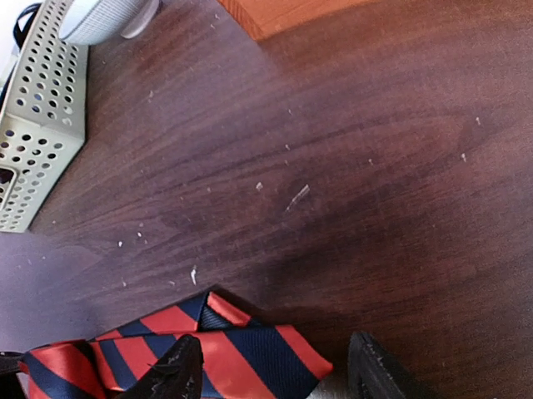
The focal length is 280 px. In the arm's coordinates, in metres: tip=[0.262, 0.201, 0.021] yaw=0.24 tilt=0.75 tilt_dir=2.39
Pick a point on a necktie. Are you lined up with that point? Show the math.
Necktie: at (254, 361)
Where the gripper would land, going straight down: (282, 344)
Gap right in the image ~ -0.010 m
Gap up in the image ~ -0.008 m
Image right, in the arm's axes = (cos(yaw), sin(yaw)) = (cos(0.24), sin(0.24)) = (0.971, 0.238)
Image up, in the arm's axes = (-sin(yaw), cos(yaw)) = (-0.238, 0.971)
Move = gap right * image right + gap up * image up = -0.010 * (0.971, 0.238) + (-0.008) * (-0.238, 0.971) = (-0.008, -0.010) m
Target = tip + move = (0.262, 0.201) + (-0.008, -0.010) = (0.254, 0.191) m
Length of the move = sqrt((-0.008)**2 + (-0.010)**2) = 0.013 m
Lined up (within 0.02 m)? 0.013 < 0.02, so yes
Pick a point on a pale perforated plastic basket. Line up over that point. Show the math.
Pale perforated plastic basket: at (43, 111)
Where the gripper would land, going straight down: (282, 344)
Gap right in the image ~ -0.183 m
Gap up in the image ~ 0.140 m
Image right, in the arm's axes = (cos(yaw), sin(yaw)) = (cos(0.24), sin(0.24)) = (0.971, 0.238)
Image up, in the arm's axes = (-sin(yaw), cos(yaw)) = (-0.238, 0.971)
Move = gap right * image right + gap up * image up = -0.183 * (0.971, 0.238) + 0.140 * (-0.238, 0.971) = (-0.211, 0.092) m
Target = tip + move = (0.262, 0.201) + (-0.211, 0.092) = (0.051, 0.293) m
Length of the move = sqrt((-0.211)**2 + 0.092**2) = 0.230 m
Lined up before the move (within 0.02 m)? 0.230 >= 0.02, so no
